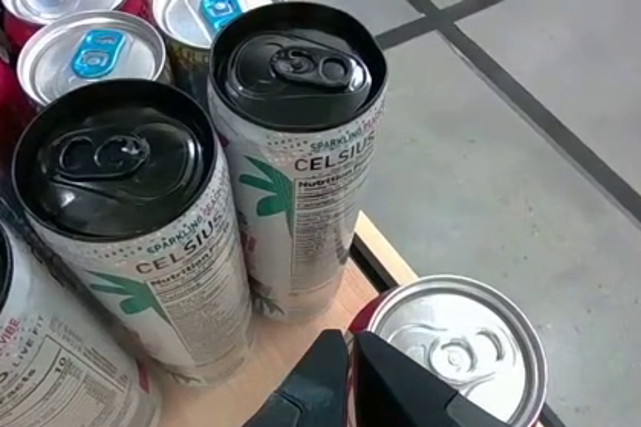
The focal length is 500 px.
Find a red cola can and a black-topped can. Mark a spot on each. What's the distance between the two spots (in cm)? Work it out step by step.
Red cola can: at (444, 316), depth ≈ 15.2 cm
Black-topped can: at (121, 173), depth ≈ 13.1 cm
Gap across the image ≈ 9.9 cm
Depth gap = 15.2 - 13.1 = 2.1 cm
Total distance = sqrt(gap across the image^2 + depth gap^2) = sqrt(9.9^2 + 2.1^2) = 10.1 cm
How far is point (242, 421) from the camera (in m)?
0.254
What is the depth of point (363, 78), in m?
0.152
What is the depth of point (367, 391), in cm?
8.8
